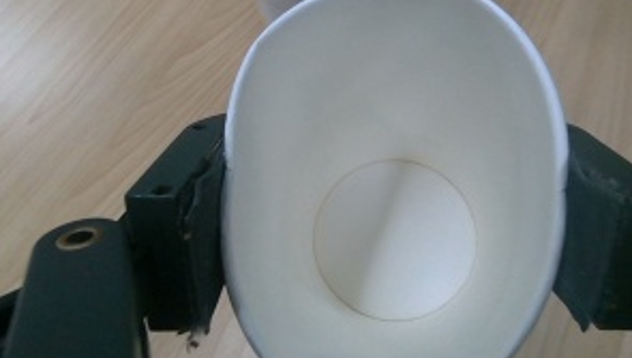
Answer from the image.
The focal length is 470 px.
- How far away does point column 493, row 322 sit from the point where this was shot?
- 3.5 inches
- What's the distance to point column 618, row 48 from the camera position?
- 8.4 inches
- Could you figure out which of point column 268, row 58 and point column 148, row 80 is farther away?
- Point column 148, row 80
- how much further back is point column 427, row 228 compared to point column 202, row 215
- 1.8 inches
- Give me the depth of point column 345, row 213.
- 5.4 inches
